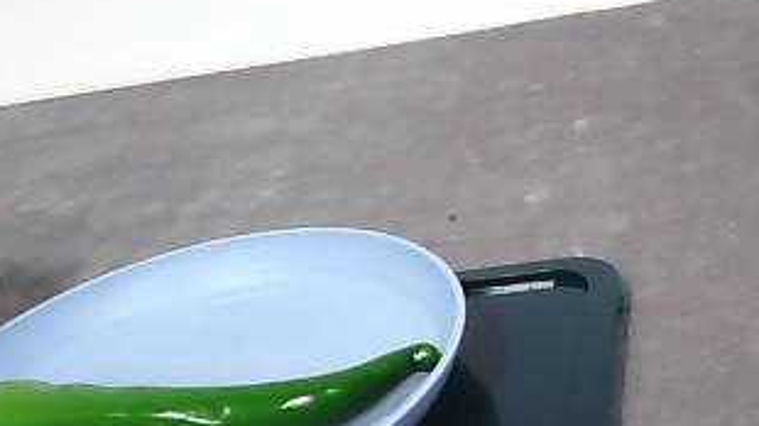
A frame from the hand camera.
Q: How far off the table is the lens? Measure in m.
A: It's 0.215 meters up.
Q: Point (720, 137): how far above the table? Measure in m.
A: It's 0.000 meters up.
